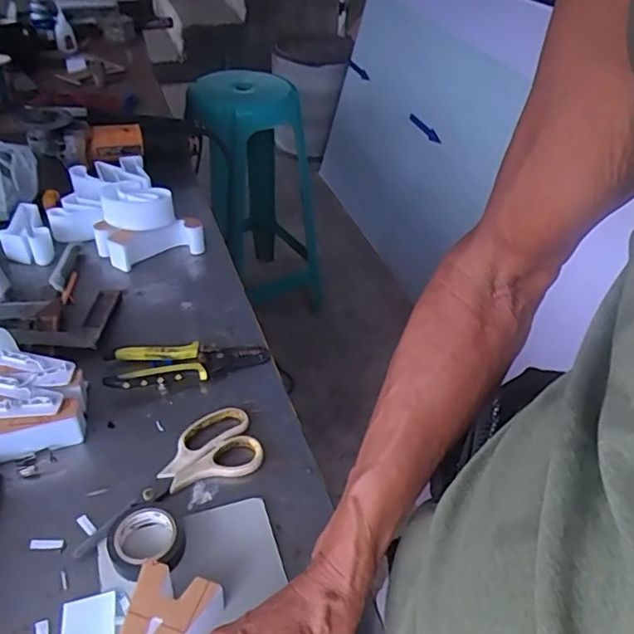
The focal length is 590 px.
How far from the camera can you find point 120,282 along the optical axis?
0.767m

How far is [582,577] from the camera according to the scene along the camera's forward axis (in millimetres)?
228

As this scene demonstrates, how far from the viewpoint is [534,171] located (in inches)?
12.40

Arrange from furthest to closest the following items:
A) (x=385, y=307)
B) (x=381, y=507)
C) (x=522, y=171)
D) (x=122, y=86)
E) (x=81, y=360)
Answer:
(x=385, y=307)
(x=122, y=86)
(x=81, y=360)
(x=381, y=507)
(x=522, y=171)

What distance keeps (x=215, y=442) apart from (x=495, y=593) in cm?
35.2

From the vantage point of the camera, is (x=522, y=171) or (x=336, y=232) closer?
(x=522, y=171)

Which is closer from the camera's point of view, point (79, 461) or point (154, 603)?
point (154, 603)

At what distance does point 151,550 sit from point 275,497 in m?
0.112

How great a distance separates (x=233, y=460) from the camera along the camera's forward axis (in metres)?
0.553

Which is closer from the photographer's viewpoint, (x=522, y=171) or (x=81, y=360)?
(x=522, y=171)

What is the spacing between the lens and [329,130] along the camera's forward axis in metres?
2.593

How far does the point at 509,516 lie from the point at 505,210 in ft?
0.564

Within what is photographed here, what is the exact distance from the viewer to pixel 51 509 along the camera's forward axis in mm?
510

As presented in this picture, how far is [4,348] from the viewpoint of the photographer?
0.571 m

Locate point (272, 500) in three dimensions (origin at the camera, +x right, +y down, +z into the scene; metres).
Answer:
(-0.039, 0.163, 0.522)

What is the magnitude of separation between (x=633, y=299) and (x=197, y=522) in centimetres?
39.4

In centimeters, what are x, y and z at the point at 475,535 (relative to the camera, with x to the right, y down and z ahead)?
(7.8, 10.8, 28.9)

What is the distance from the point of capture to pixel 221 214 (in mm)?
1342

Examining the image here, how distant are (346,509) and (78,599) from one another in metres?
0.230

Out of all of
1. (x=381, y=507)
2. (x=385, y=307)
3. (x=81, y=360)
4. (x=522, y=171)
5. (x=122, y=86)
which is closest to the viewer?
(x=522, y=171)

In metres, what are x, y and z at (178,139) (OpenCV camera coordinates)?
(-0.238, -0.304, 1.006)

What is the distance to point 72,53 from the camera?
4.247ft

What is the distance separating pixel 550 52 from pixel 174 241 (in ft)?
1.969
